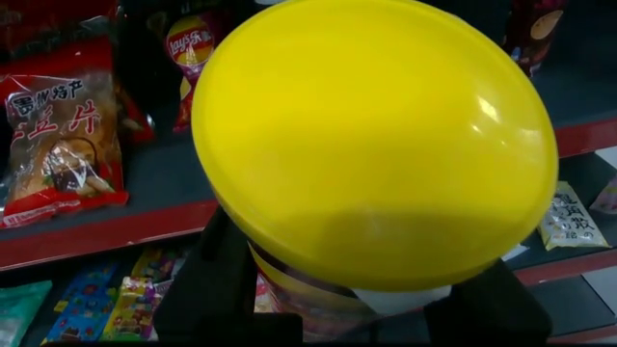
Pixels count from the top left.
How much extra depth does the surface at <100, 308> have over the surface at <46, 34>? about 28 cm
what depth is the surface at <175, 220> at about 40 cm
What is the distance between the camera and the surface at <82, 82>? about 46 cm
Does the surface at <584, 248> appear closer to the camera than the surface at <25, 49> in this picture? no
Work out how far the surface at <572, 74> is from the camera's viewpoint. about 48 cm
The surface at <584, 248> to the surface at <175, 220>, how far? about 86 cm
